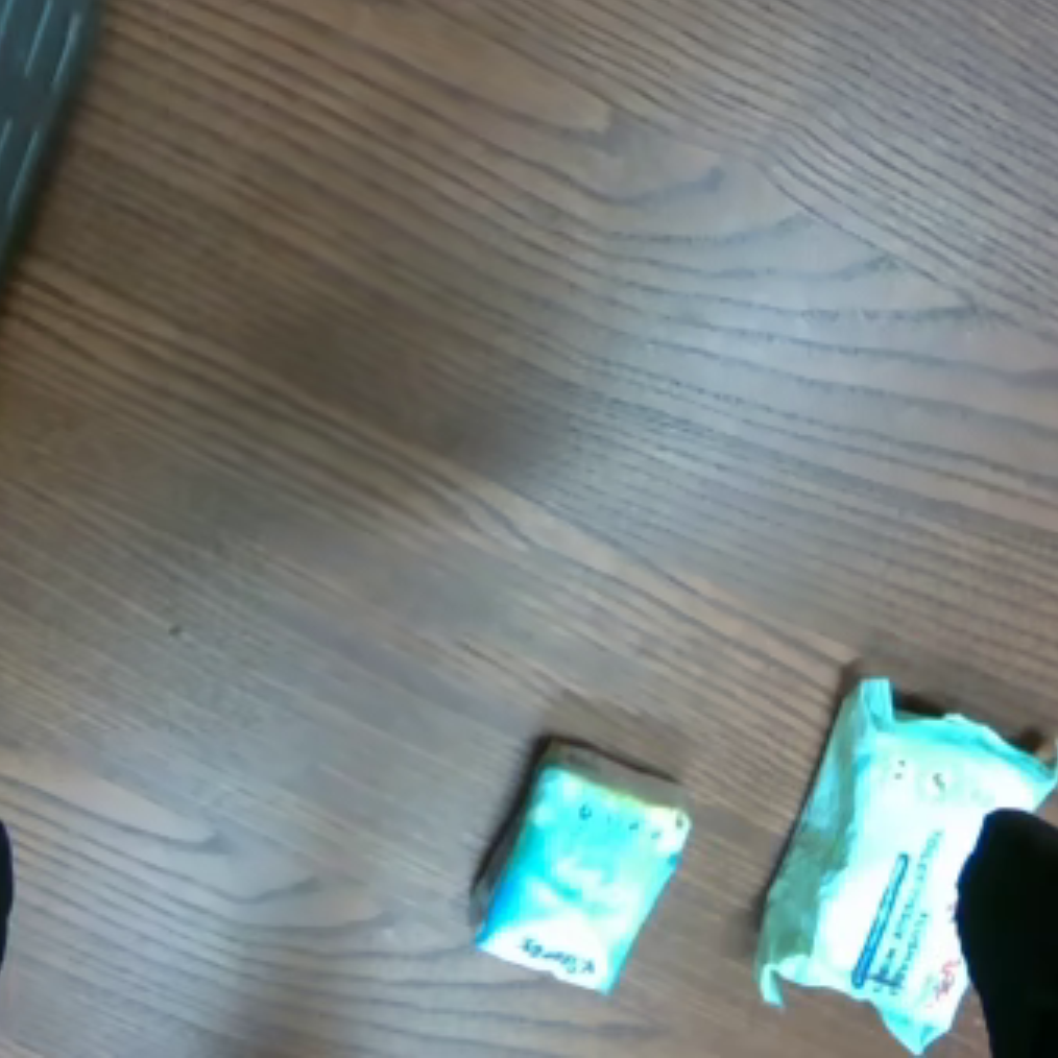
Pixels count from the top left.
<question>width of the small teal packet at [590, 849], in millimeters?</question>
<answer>Close to 54mm.</answer>
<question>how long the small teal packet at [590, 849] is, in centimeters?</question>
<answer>It's about 7.6cm long.</answer>
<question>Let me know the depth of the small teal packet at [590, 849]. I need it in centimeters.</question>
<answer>About 33.7cm from the camera.</answer>
